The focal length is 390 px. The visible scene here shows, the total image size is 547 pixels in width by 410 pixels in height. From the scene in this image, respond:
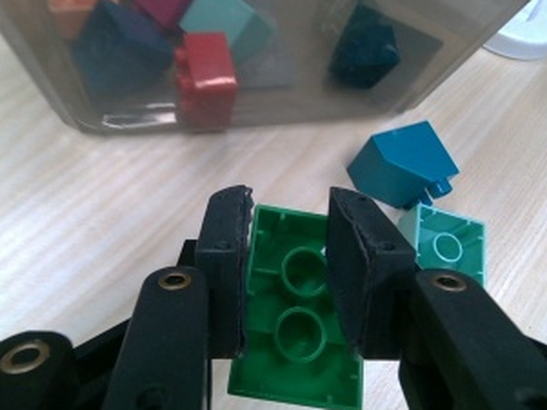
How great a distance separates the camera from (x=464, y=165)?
0.22 metres

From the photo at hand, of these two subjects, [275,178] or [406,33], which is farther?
[275,178]

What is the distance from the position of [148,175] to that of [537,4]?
285 mm

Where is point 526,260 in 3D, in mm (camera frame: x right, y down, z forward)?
(126, 28, 203)

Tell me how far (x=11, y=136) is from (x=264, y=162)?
0.12 metres

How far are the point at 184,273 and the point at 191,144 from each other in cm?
13.1

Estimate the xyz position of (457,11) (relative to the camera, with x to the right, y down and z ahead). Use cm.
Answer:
(6.8, -7.2, 14.9)

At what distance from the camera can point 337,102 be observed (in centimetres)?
19.6

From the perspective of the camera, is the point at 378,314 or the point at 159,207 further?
the point at 159,207

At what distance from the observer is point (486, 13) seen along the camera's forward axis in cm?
15.4

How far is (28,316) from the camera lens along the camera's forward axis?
14.8 centimetres

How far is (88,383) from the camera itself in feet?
0.20

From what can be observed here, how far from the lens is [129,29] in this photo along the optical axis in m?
0.13

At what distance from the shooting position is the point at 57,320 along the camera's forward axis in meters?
0.15

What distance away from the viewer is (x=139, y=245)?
16.8 cm

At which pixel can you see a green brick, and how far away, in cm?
(297, 318), 9.7 cm

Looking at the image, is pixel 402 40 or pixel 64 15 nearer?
pixel 64 15

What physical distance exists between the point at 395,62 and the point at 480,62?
121 millimetres
